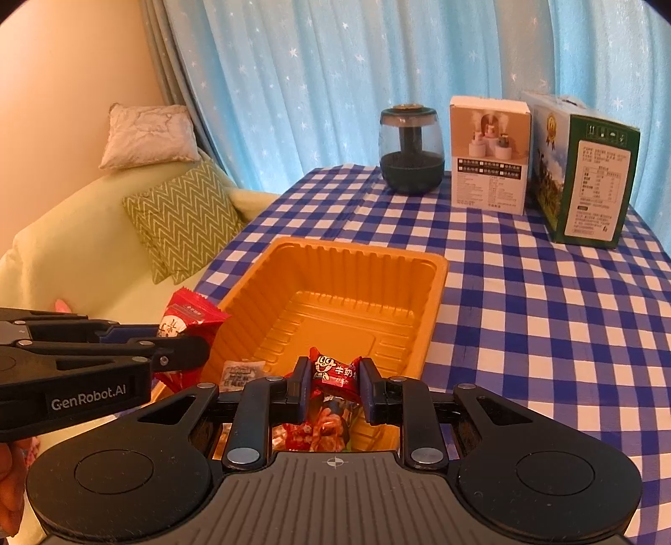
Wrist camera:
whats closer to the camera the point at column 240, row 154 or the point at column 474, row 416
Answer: point at column 474, row 416
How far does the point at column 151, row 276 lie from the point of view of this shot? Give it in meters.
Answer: 1.144
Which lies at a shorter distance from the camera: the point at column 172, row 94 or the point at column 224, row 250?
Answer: point at column 224, row 250
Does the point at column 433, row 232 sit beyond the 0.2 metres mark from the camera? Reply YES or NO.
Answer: YES
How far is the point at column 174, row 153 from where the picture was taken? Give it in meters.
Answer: 1.086
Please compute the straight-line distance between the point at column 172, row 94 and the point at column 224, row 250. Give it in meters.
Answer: 1.272
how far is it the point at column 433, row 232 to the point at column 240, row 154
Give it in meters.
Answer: 1.117
